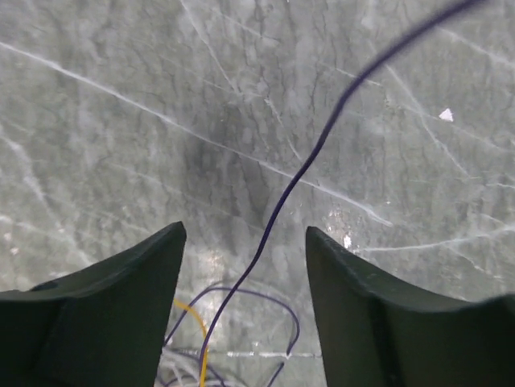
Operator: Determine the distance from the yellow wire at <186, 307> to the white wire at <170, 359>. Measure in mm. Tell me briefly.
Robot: About 41 millimeters, straight-line.
